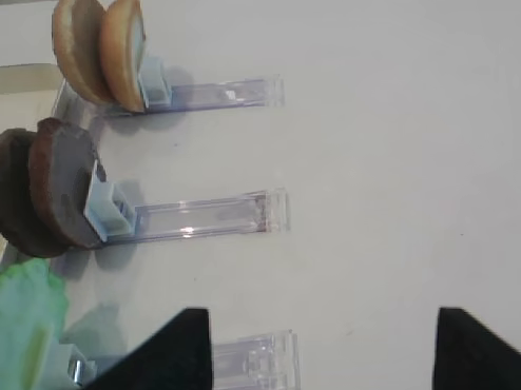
the meat patties seen at (46, 188) sideways distance from gripper: left by 0.167 metres
the loose lettuce seen at (20, 335) sideways distance from gripper: left by 0.162 metres
end effector to the loose lettuce seen at (20, 335) axial: 0.137 metres
fingertip plane to the meat patties seen at (46, 188): 0.202 metres
